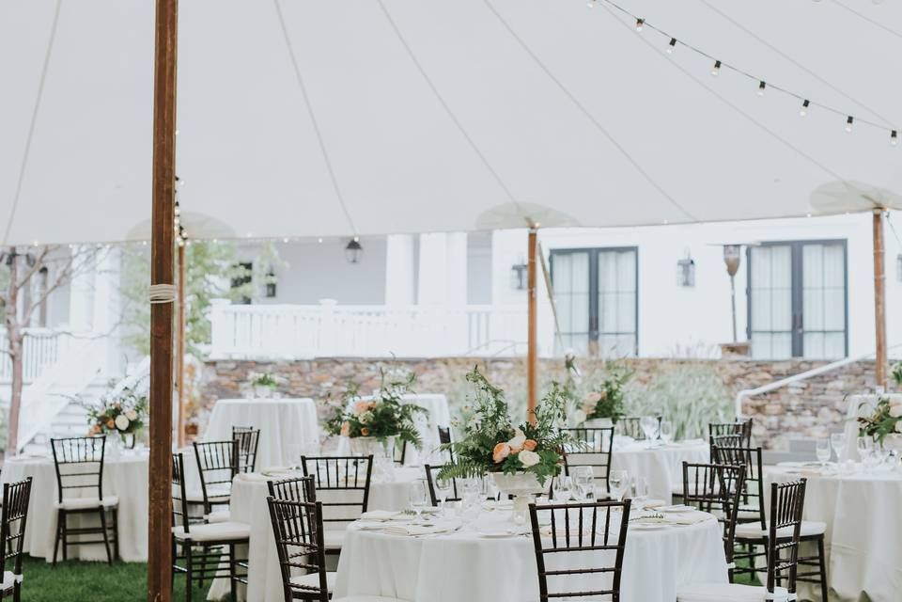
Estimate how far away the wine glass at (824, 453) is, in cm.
753.5
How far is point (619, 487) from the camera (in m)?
5.387
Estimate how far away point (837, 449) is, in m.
7.547
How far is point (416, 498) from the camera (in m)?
5.430
